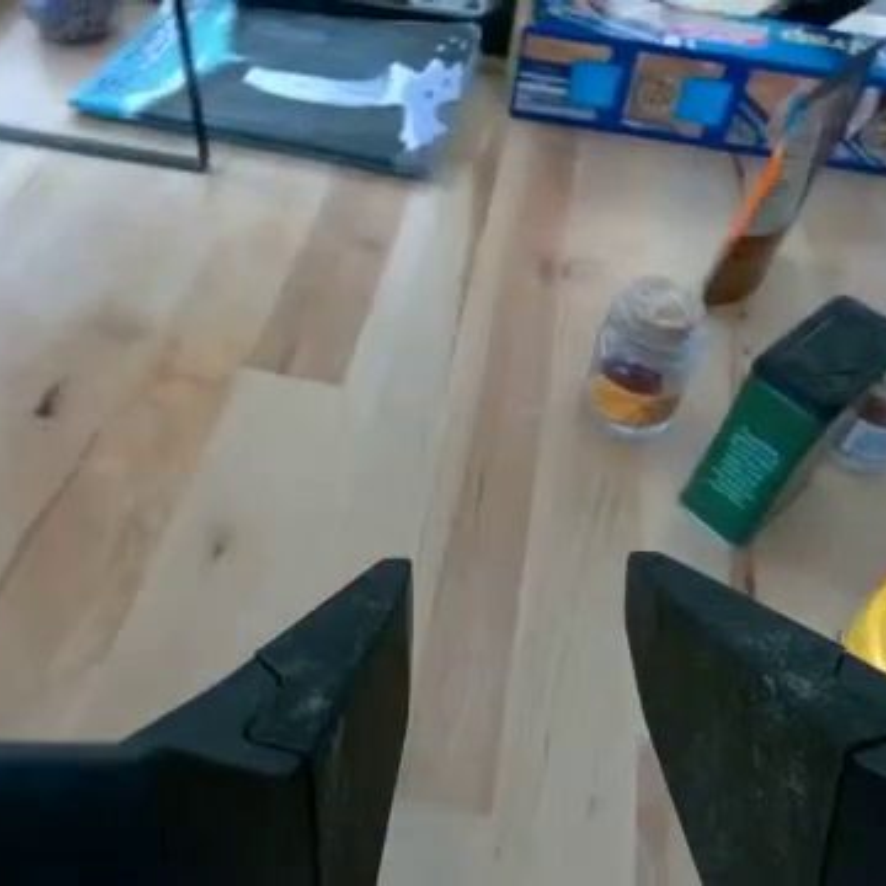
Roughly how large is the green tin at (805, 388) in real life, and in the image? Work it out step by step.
Actual size ≈ 9.6 cm
Opposite edges: (701, 520), (870, 308)
Size in the image = √((870 - 701)² + (520 - 308)²) = 271 px
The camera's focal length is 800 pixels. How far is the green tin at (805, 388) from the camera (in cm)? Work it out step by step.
Distance from the camera = focal length · actual size / size in the image = 800 · 9.6 / 271 = 28.3 cm
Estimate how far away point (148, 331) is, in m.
0.357
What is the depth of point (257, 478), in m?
0.311
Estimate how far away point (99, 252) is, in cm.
38.9
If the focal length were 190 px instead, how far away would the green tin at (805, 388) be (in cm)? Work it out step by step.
Distance from the camera = focal length · actual size / size in the image = 190 · 9.6 / 271 = 6.7 cm
